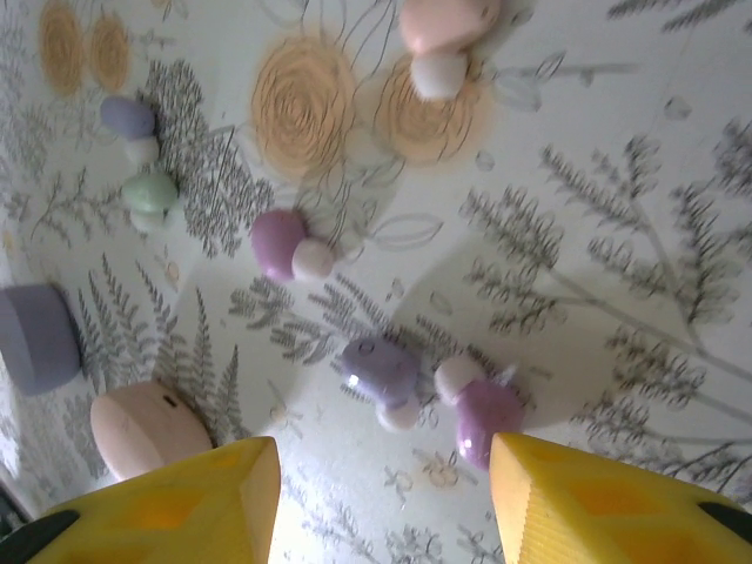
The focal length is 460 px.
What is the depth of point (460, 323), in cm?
11.7
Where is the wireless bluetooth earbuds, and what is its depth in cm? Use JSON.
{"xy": [382, 370], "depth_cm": 11.9}
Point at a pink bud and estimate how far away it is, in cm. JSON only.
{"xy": [441, 24], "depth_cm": 9.2}
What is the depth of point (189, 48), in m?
0.15
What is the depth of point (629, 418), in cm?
9.8
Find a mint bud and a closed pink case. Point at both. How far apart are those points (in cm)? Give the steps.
Mint bud: at (150, 194), depth ~ 16.4 cm
Closed pink case: at (147, 428), depth ~ 17.6 cm
Difference in the image plane ~ 8.8 cm
Depth difference = 17.6 - 16.4 = 1.2 cm
Straight-line distance = sqrt(difference in the image plane**2 + depth difference**2) = sqrt(8.8**2 + 1.2**2) = 8.9 cm
